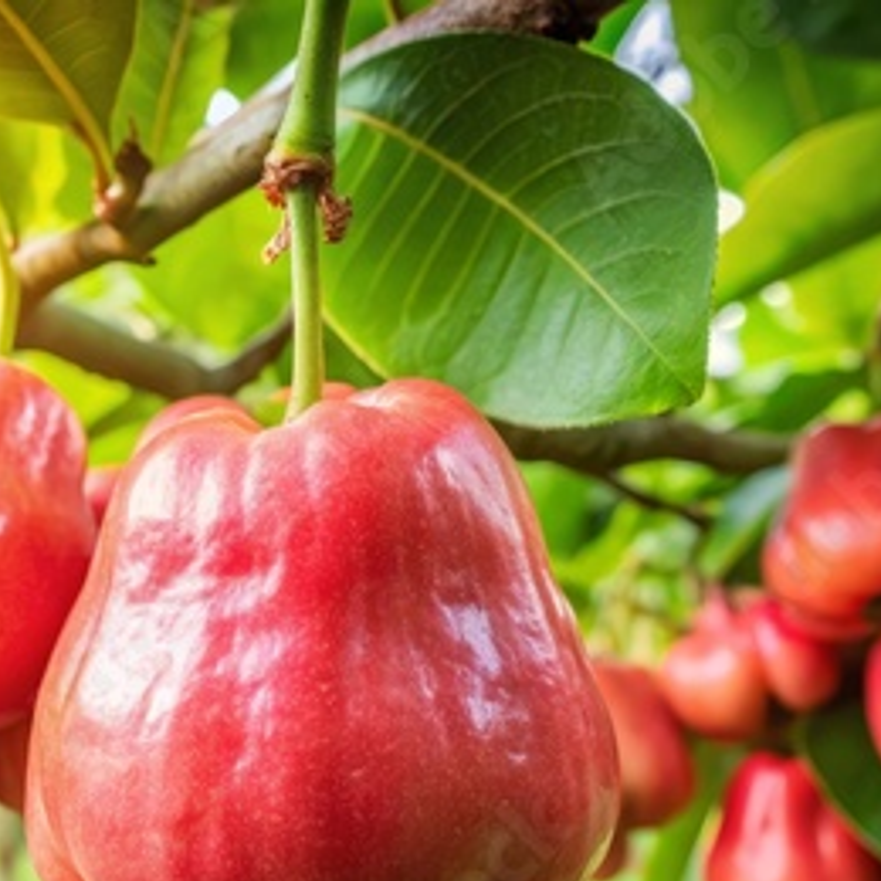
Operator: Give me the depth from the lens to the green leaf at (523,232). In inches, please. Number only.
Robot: 9
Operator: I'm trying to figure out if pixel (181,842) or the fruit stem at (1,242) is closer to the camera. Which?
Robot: pixel (181,842)
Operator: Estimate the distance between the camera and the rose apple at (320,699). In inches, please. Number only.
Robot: 7
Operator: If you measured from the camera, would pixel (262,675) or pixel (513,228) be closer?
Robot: pixel (262,675)
